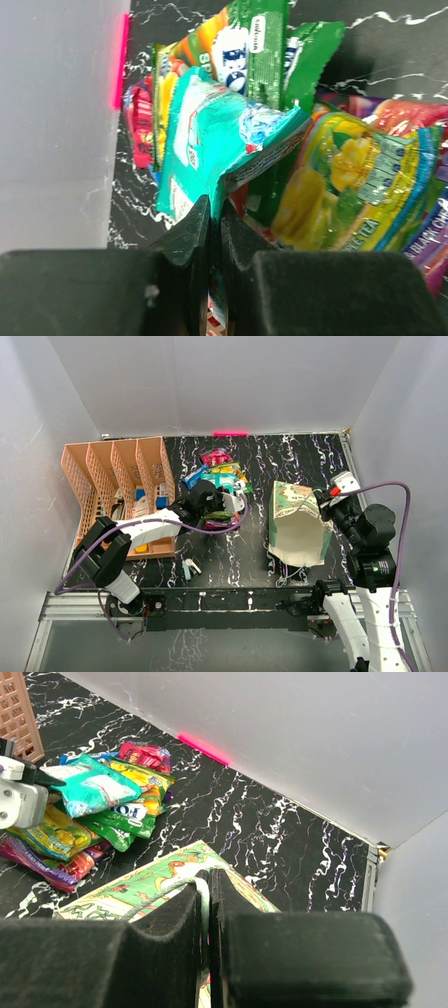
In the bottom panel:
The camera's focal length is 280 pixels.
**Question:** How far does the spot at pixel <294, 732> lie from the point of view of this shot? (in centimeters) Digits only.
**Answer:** 63.1

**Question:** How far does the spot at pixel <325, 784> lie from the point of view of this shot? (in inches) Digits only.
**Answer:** 26.8

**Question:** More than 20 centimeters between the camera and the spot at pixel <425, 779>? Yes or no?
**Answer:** yes

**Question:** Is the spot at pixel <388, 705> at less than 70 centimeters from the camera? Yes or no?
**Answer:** yes

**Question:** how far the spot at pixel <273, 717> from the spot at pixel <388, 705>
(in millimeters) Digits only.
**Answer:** 231

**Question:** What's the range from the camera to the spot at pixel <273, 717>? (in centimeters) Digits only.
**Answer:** 62.9

